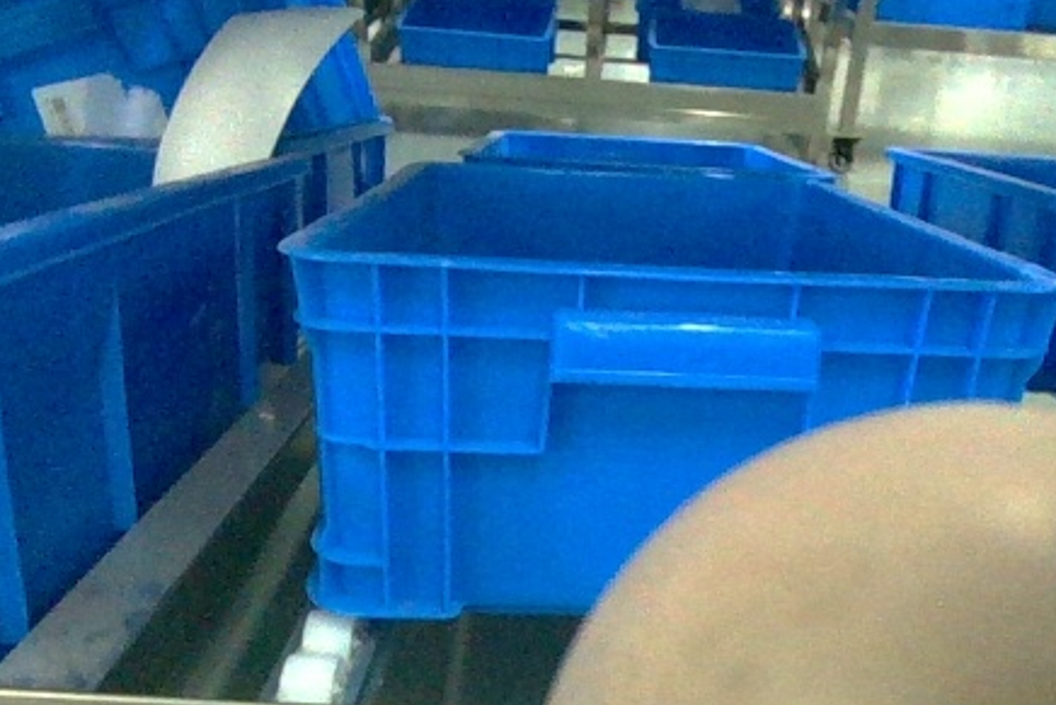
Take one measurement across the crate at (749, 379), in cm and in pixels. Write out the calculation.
Real size ≈ 29.5 cm
Endpoints: (319, 395), (1033, 369)
Size in pixels = sqrt((1033 - 319)^2 + (395 - 369)^2) = 714 px
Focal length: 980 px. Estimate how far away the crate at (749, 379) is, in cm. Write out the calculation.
Distance = focal length * real size / size in pixels = 980 * 29.5 / 714 = 40.5 cm
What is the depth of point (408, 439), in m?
0.405
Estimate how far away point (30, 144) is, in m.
0.707
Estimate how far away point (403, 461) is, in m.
0.410
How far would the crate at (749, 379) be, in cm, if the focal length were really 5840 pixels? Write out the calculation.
Distance = focal length * real size / size in pixels = 5840 * 29.5 / 714 = 241.3 cm
